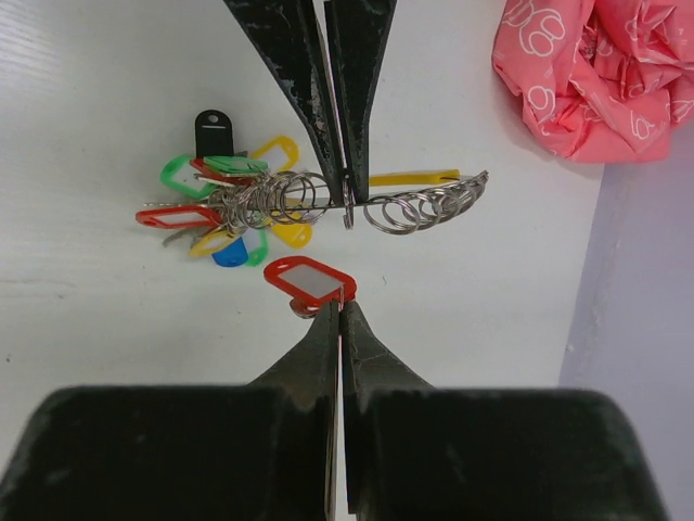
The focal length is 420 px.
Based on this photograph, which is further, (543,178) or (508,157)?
(543,178)

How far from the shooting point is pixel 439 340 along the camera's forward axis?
1.439 feet

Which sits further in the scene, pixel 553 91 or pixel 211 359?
pixel 553 91

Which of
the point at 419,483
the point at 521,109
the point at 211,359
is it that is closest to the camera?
the point at 419,483

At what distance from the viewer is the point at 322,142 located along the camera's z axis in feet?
0.432

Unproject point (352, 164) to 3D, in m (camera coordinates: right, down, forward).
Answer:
(0.002, -0.032, 0.140)

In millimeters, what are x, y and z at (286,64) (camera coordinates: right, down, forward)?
(-16, -51, 109)

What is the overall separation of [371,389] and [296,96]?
0.083 m

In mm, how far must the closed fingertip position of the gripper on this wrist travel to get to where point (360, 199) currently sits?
40

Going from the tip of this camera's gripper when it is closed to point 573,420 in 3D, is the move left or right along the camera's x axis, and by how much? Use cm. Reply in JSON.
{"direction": "right", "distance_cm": 1.9}

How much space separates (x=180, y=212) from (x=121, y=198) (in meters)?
0.040

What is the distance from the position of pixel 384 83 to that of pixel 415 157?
6.9 centimetres

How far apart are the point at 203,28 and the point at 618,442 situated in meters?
0.287

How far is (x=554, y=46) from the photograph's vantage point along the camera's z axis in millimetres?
380

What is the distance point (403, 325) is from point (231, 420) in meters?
0.377

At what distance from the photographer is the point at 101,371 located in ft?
0.821

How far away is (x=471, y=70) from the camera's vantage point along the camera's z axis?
39.7cm

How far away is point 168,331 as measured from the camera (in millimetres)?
270

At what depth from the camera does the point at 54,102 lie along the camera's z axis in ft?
0.704

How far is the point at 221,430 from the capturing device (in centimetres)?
3.2

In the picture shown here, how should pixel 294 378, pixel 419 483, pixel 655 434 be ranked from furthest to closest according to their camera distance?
pixel 655 434
pixel 294 378
pixel 419 483

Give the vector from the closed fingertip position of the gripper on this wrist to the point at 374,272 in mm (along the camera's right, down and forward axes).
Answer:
(26, -7, 218)

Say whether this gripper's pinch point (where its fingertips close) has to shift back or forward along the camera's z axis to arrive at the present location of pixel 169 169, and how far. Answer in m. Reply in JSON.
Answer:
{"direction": "forward", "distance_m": 0.082}

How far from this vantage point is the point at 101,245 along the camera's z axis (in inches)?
9.39

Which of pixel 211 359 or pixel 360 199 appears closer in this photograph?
pixel 360 199

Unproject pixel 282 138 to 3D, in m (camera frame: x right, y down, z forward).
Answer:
(-0.045, -0.086, 0.293)

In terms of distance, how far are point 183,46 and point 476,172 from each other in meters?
0.292
